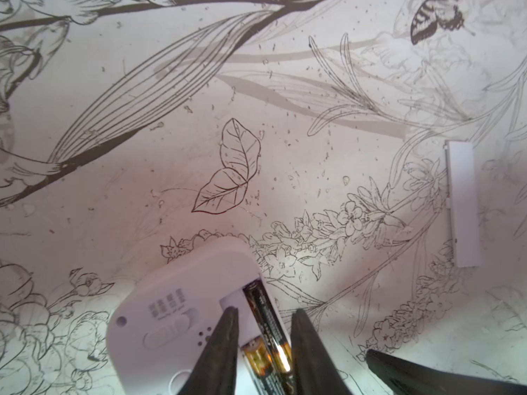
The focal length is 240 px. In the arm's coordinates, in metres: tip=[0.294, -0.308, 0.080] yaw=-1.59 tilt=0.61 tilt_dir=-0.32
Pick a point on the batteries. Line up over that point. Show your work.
Batteries: at (264, 322)
Going straight down, the gripper lands at: (256, 300)
Offset right in the image ≈ 0.004 m
Offset up in the image ≈ -0.011 m
Image right, in the arm's axes = (cos(yaw), sin(yaw)) = (cos(-1.59), sin(-1.59)) = (-0.019, -1.000)
Image up, in the arm's axes = (-sin(yaw), cos(yaw)) = (1.000, -0.019)
Move = offset right × image right + offset up × image up = 0.004 × (-0.019, -1.000) + (-0.011) × (1.000, -0.019) = (-0.011, -0.004) m
Goal = tip + move = (0.294, -0.308) + (-0.011, -0.004) = (0.283, -0.312) m
Length of the move = √((-0.011)² + (-0.004)²) = 0.012 m
Already lined up (within 0.02 m)? 0.012 < 0.02, so yes
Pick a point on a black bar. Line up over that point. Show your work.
Black bar: at (452, 380)
Going straight down, the gripper lands at: (256, 300)
Offset right in the image ≈ 0.086 m
Offset up in the image ≈ -0.029 m
Image right, in the arm's axes = (cos(yaw), sin(yaw)) = (cos(-1.59), sin(-1.59)) = (-0.019, -1.000)
Image up, in the arm's axes = (-sin(yaw), cos(yaw)) = (1.000, -0.019)
Move = offset right × image right + offset up × image up = 0.086 × (-0.019, -1.000) + (-0.029) × (1.000, -0.019) = (-0.031, -0.085) m
Goal = tip + move = (0.294, -0.308) + (-0.031, -0.085) = (0.263, -0.393) m
Length of the move = √((-0.031)² + (-0.085)²) = 0.090 m
Already lined up (within 0.02 m)? 0.090 ≥ 0.02, so no
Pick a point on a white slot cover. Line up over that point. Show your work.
White slot cover: at (462, 203)
Going straight down, the gripper lands at: (256, 300)
Offset right in the image ≈ 0.177 m
Offset up in the image ≈ 0.049 m
Image right, in the arm's axes = (cos(yaw), sin(yaw)) = (cos(-1.59), sin(-1.59)) = (-0.019, -1.000)
Image up, in the arm's axes = (-sin(yaw), cos(yaw)) = (1.000, -0.019)
Move = offset right × image right + offset up × image up = 0.177 × (-0.019, -1.000) + 0.049 × (1.000, -0.019) = (0.046, -0.178) m
Goal = tip + move = (0.294, -0.308) + (0.046, -0.178) = (0.340, -0.486) m
Length of the move = √(0.046² + (-0.178)²) = 0.184 m
Already lined up (within 0.02 m)? 0.184 ≥ 0.02, so no
